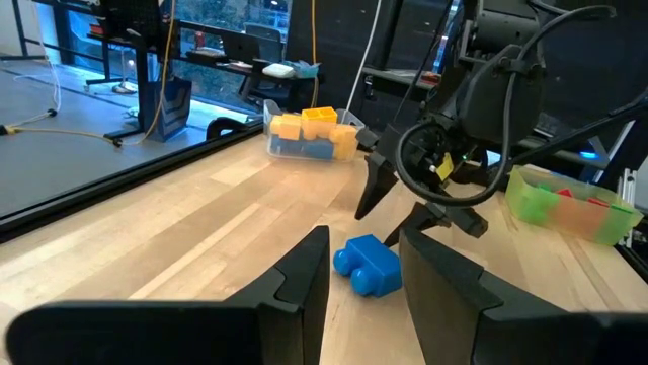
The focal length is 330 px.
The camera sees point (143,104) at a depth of 2.70 m.
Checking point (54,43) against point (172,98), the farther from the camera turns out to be point (54,43).
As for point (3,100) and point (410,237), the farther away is point (3,100).
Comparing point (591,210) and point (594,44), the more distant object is point (594,44).
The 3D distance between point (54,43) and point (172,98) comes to 2.05 m.
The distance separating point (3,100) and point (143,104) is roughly 1.29 m.
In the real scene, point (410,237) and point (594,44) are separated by 3.40 m, point to point.
